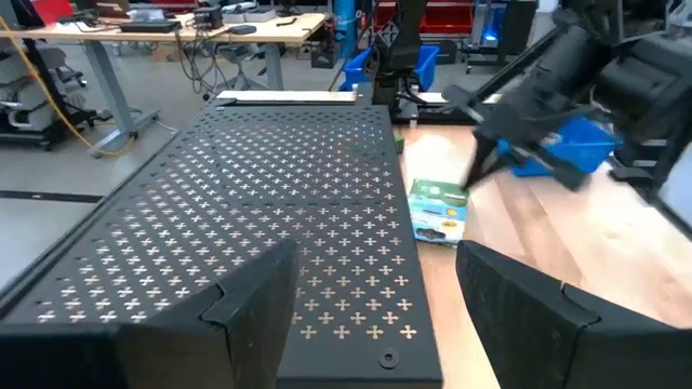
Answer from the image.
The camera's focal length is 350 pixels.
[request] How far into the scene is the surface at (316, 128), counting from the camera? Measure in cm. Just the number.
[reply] 35.9
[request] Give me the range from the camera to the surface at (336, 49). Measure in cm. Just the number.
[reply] 221.8
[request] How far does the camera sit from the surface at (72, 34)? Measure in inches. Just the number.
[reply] 70.7
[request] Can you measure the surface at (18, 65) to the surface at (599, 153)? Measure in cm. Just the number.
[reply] 303.4
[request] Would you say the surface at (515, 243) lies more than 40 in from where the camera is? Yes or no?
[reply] no
